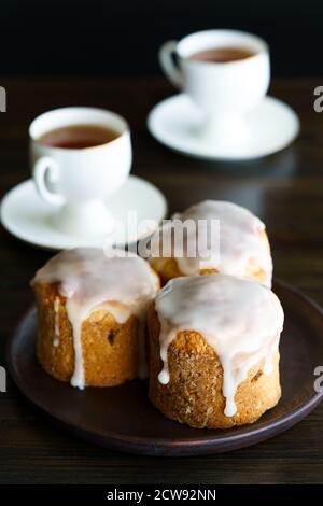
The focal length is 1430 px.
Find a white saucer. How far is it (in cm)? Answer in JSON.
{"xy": [188, 122], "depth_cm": 128.8}
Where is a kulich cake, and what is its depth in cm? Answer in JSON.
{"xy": [214, 350], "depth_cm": 84.3}
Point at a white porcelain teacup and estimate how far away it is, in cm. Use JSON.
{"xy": [80, 169], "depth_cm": 108.9}
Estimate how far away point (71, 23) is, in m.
1.615
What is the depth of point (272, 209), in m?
1.129
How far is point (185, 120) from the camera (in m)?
1.291
